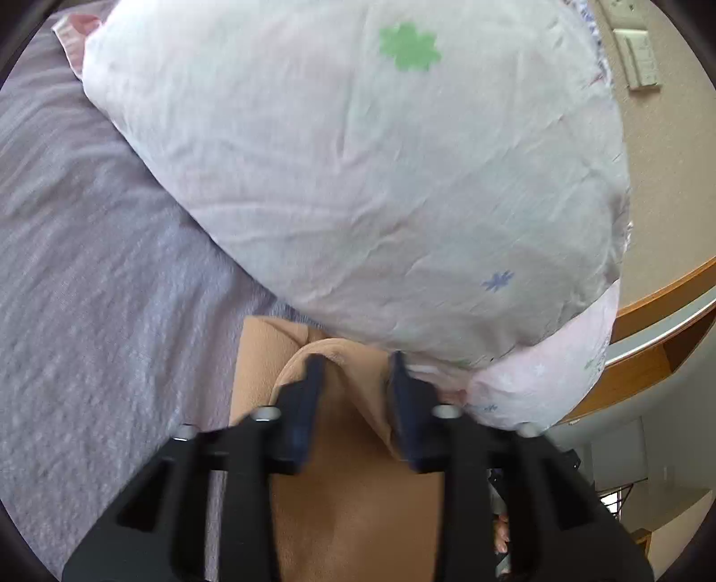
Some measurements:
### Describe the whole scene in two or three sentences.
A black gripper reaches over a bed towards a folded tan cloth lying on a greyish-purple cover. A large pale pillow with small green and blue flower shapes rests just beyond the cloth. Part of a beige wall and some wooden furniture can be seen on the right.

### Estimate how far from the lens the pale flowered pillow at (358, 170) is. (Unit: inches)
Approximately 5.3 inches

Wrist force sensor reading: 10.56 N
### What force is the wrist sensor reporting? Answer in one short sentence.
The wrist sensor reports 10.56 N.

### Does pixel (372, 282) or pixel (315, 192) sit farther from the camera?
Pixel (372, 282)

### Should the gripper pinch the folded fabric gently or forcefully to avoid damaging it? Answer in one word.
Gently

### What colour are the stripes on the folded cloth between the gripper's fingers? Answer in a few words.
None; the cloth is plain.

